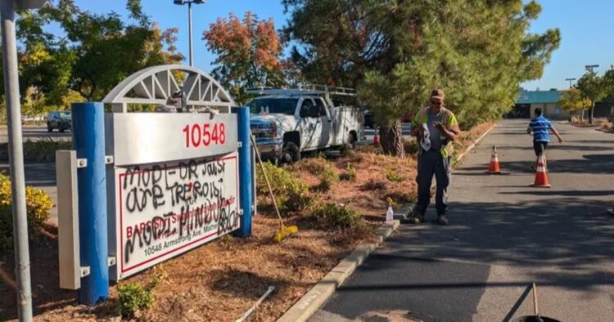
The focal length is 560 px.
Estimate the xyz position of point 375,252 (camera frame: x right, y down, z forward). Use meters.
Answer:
(0.77, 1.04, 6.35)

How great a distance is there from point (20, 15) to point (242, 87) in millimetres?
15847

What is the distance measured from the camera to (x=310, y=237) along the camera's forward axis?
21.9ft

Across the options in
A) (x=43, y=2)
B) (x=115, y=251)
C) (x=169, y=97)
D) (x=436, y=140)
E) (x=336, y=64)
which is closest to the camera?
(x=43, y=2)

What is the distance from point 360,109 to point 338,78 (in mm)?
1570

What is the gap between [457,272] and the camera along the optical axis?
559cm

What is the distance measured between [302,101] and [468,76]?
14.6 ft

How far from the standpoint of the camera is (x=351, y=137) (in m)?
18.2

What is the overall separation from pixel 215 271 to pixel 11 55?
3007 mm

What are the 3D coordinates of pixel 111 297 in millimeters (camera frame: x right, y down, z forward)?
(-1552, 1083, 4484)

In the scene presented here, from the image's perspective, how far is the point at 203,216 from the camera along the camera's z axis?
215 inches

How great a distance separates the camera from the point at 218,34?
30141mm

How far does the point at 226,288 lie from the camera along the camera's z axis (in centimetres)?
488

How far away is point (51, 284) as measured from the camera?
4.79 meters

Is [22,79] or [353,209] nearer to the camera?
[353,209]

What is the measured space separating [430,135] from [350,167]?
199 inches

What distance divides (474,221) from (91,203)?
563 cm

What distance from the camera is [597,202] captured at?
941 centimetres

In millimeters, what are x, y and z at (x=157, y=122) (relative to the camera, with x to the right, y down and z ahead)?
(-1209, -308, 4566)

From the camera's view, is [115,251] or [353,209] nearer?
[115,251]

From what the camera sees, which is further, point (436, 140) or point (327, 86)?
point (327, 86)

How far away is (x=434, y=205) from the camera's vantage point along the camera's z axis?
30.0 ft

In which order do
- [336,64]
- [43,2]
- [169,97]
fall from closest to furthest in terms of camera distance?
[43,2], [169,97], [336,64]
